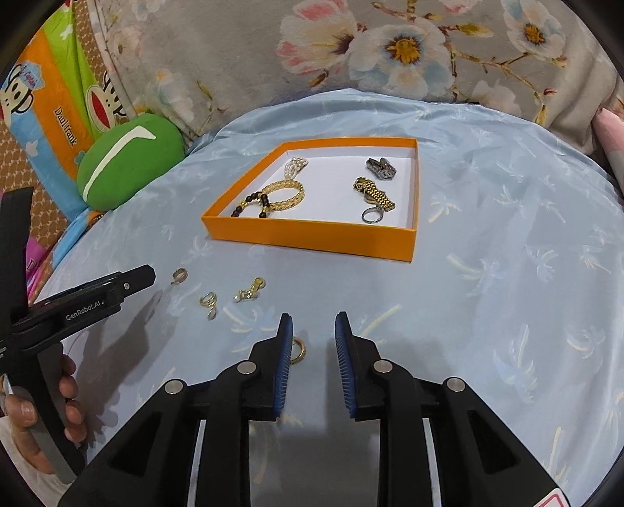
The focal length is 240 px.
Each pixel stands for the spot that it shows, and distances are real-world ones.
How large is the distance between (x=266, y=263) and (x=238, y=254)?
0.036 metres

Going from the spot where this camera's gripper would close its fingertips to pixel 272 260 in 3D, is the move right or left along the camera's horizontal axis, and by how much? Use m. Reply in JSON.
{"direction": "left", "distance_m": 0.037}

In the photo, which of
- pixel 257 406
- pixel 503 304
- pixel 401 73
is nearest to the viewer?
pixel 257 406

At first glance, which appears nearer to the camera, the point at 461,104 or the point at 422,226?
the point at 422,226

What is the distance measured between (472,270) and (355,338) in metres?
0.122

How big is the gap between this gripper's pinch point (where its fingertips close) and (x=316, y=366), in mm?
25

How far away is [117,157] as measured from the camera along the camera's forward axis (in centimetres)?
44.3

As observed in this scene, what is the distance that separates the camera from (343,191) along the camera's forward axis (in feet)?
0.874

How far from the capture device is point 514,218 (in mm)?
175

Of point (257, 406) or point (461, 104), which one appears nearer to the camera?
point (257, 406)

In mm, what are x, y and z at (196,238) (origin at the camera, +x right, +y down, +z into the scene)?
(-138, -28, 261)

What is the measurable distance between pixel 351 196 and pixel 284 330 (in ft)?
0.632

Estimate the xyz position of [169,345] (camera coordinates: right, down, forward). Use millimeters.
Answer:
(-115, 66, 160)

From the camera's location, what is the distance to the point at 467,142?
0.288 m

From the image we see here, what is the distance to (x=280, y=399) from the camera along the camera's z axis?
0.223 feet

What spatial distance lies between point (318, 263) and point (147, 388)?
17.3 centimetres

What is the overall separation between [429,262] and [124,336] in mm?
280

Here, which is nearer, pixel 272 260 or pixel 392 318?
pixel 392 318

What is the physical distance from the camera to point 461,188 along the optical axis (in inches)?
8.93

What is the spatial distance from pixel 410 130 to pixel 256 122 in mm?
326

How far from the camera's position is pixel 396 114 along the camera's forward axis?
0.348m

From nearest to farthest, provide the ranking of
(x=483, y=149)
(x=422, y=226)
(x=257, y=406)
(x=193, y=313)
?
(x=257, y=406)
(x=193, y=313)
(x=422, y=226)
(x=483, y=149)

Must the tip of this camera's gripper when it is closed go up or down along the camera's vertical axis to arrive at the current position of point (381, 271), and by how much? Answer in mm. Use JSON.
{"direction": "up", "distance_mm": 30}

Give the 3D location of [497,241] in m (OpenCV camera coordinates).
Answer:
(0.160, -0.018, 0.165)

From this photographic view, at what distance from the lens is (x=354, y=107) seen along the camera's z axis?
0.373 metres

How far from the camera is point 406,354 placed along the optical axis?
4.99 inches

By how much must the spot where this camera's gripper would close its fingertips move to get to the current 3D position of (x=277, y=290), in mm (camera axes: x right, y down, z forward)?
(-29, -15, 53)
